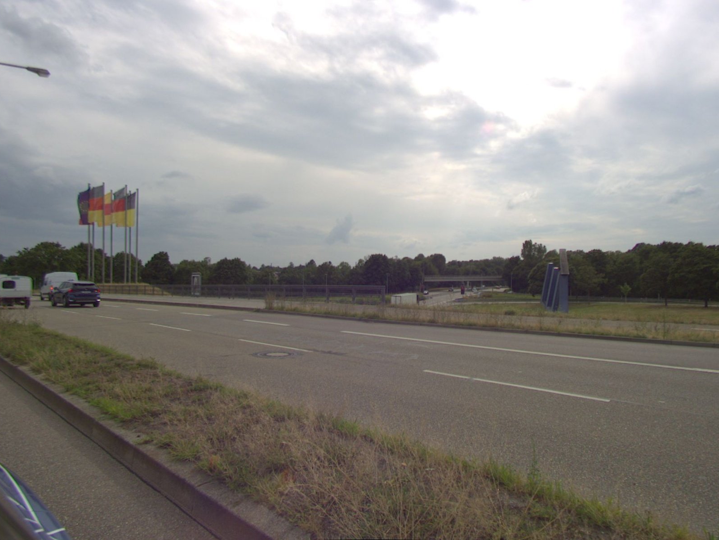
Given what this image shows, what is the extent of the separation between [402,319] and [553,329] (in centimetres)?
578

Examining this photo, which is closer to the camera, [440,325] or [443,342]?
[443,342]

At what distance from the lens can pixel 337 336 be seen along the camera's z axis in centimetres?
1384

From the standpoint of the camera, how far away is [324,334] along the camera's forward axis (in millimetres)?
14445

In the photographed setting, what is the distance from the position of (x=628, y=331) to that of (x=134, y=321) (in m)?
18.3

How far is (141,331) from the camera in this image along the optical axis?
47.1 ft

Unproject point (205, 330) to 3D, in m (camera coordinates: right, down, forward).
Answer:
(-5.17, 1.96, 15.23)

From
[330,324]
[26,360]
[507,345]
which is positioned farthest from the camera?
[330,324]

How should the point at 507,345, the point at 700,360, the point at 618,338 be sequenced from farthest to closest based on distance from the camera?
the point at 618,338, the point at 507,345, the point at 700,360

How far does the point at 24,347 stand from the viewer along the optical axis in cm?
818

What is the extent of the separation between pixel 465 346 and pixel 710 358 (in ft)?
17.7

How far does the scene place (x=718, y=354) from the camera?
10.5 metres

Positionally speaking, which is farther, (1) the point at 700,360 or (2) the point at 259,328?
(2) the point at 259,328

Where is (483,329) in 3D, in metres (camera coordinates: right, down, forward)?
(4.38, 2.02, 15.71)

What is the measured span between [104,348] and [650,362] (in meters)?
11.9

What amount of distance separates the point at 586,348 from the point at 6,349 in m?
12.7

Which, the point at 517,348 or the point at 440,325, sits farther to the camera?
the point at 440,325

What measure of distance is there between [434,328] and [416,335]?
229cm

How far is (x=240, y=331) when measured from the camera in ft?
49.3

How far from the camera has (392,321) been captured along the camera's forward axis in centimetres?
1816

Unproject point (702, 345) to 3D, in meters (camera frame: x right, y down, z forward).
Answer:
(9.50, 2.02, 12.10)

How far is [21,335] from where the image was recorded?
984 centimetres

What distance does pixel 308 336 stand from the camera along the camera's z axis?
13.7m
